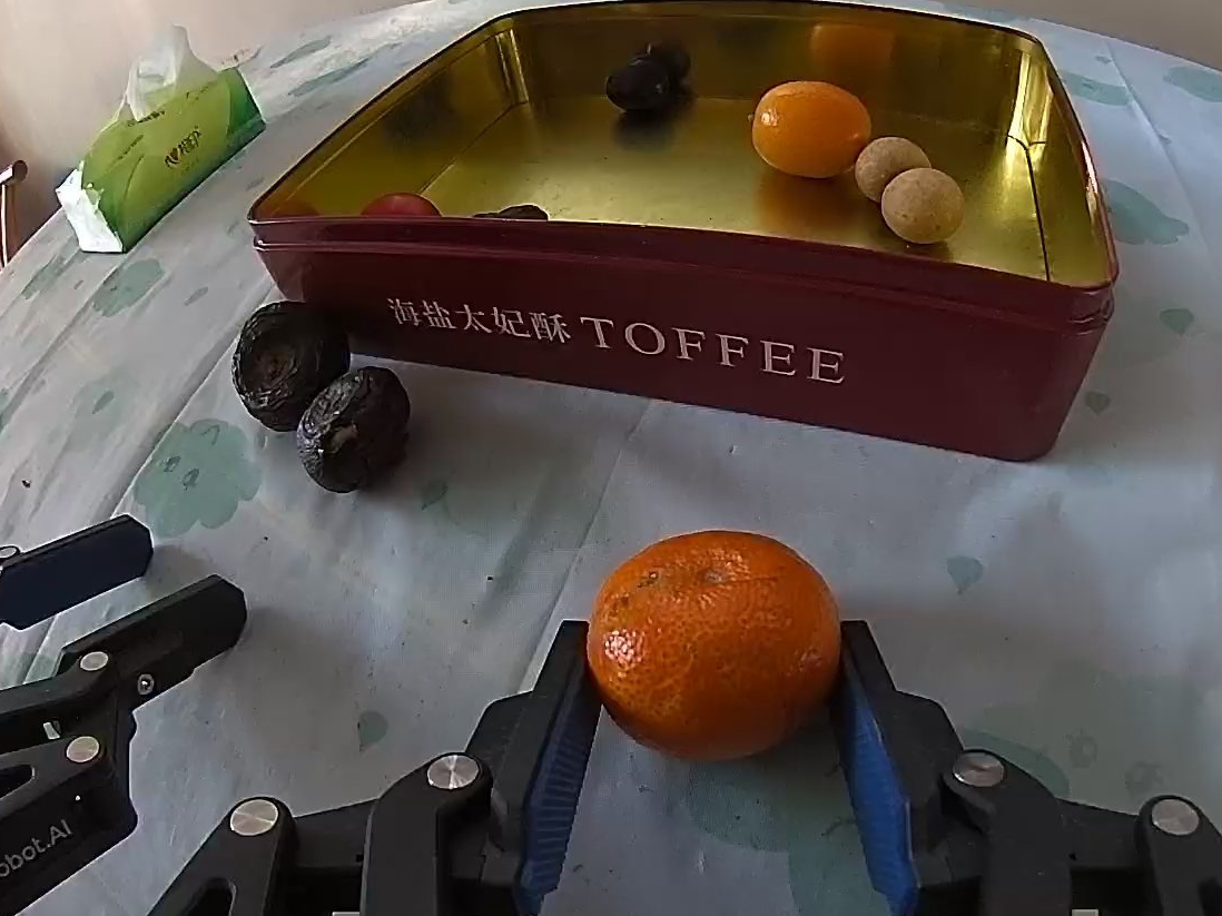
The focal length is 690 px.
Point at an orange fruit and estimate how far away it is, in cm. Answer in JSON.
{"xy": [712, 642], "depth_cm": 9.6}
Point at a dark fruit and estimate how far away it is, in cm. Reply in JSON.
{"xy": [292, 351], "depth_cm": 16.6}
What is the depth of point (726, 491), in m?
0.15
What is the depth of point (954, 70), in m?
0.23
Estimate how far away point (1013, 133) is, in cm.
23.7
